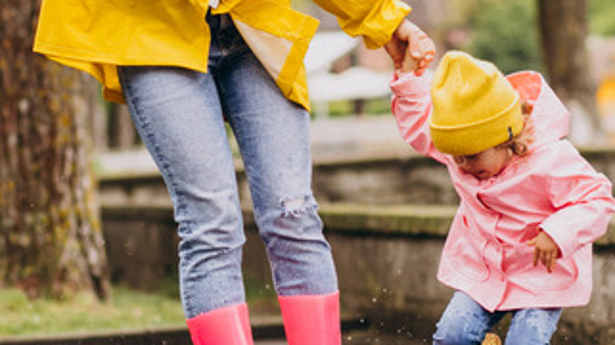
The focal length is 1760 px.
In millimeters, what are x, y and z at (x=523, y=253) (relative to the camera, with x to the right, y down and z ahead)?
(614, 232, 4994)

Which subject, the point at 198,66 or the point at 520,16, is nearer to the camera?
the point at 198,66

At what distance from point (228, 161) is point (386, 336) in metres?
5.51

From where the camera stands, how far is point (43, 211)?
1021 centimetres

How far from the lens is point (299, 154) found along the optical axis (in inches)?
174

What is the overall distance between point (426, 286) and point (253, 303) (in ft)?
6.52

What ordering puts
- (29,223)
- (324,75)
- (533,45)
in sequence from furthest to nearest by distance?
(533,45), (324,75), (29,223)

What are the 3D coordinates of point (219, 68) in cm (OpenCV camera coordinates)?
(-22, -26, 440)

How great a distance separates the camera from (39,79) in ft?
32.8

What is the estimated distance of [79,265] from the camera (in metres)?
10.3

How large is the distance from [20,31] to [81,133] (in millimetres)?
670

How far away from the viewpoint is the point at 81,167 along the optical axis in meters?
10.2

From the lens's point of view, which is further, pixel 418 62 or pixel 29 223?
pixel 29 223

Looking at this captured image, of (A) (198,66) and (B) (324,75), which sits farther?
(B) (324,75)

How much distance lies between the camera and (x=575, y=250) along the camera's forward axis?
4793mm

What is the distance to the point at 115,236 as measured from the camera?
1407cm

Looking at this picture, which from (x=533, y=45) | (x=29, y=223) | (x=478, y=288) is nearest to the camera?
(x=478, y=288)

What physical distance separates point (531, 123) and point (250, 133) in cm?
99

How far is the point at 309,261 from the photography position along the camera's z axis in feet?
14.5

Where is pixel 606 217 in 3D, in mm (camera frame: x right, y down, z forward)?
(819, 125, 4809)

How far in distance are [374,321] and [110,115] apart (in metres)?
33.8

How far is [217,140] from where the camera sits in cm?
427

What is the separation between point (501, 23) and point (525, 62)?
1.97 m
